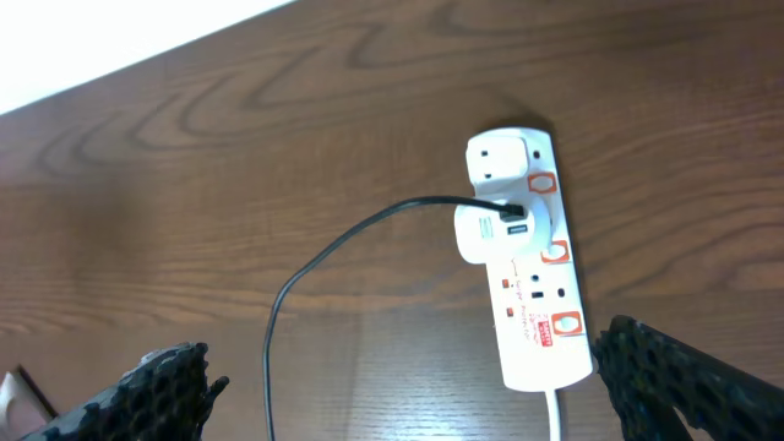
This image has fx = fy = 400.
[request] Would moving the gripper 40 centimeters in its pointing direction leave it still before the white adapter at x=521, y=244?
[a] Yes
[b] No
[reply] [b] No
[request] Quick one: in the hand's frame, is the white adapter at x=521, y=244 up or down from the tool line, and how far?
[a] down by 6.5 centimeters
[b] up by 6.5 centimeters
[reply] [a] down by 6.5 centimeters
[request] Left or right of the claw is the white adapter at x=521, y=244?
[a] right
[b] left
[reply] [a] right
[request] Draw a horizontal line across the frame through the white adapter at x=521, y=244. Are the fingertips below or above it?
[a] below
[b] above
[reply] [a] below
